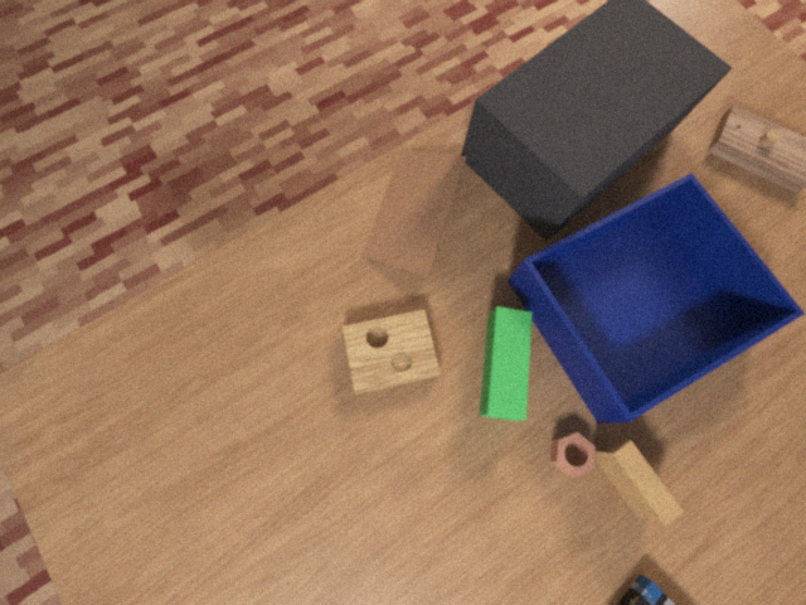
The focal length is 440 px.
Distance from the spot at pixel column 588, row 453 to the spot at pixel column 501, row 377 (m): 0.12
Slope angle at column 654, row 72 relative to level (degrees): 0
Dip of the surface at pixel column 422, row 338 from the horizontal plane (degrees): 0
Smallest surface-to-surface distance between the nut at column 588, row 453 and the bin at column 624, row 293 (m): 0.03
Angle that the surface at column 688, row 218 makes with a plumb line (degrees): 0
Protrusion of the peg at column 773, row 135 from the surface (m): 0.01
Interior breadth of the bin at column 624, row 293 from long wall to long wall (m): 0.17
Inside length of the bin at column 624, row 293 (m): 0.22
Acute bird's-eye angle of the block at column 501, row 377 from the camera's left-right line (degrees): 82
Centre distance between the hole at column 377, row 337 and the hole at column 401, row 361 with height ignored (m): 0.04
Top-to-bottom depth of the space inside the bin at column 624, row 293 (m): 0.06
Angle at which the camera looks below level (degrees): 74
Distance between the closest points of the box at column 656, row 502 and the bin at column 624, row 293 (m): 0.02
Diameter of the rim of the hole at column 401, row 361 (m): 0.02
